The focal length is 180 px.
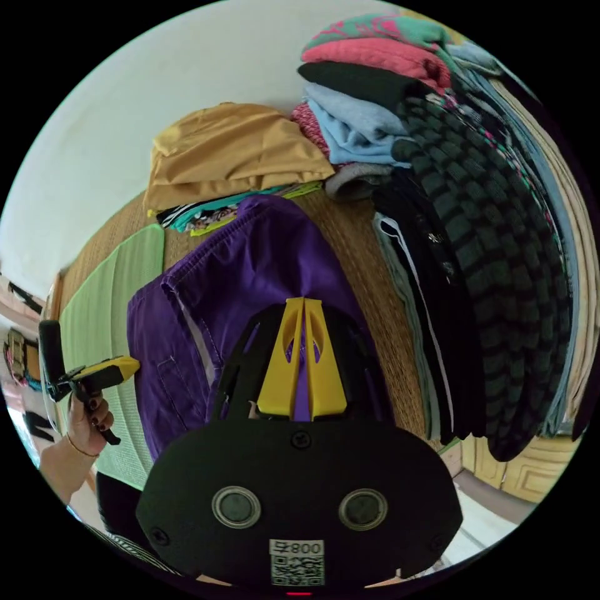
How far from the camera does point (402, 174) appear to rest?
0.174 m

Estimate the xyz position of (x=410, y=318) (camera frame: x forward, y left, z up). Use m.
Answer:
(0.229, -0.155, -0.019)

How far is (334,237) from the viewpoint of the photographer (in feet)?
0.948

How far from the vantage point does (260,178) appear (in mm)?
246

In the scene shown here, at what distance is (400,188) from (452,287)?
0.462 feet

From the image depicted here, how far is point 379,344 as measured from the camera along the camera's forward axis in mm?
234

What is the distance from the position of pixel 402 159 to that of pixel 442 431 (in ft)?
1.226

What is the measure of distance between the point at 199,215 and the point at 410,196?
341 millimetres

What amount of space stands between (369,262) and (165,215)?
15.13 inches

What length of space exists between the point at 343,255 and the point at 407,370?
0.661 feet

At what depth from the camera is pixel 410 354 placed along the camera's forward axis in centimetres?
22.3

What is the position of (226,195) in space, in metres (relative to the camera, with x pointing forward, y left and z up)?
(0.251, 0.132, 0.187)

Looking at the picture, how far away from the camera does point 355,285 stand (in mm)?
263

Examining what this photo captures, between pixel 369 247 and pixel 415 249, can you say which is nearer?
pixel 415 249

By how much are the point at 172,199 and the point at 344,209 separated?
303 mm

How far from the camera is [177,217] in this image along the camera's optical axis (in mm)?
257

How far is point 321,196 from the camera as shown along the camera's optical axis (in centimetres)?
31.4

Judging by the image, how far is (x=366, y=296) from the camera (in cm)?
25.6

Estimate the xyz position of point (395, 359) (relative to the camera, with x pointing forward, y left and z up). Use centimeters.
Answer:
(22.5, -13.0, -7.6)

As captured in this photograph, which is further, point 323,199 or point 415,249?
point 323,199
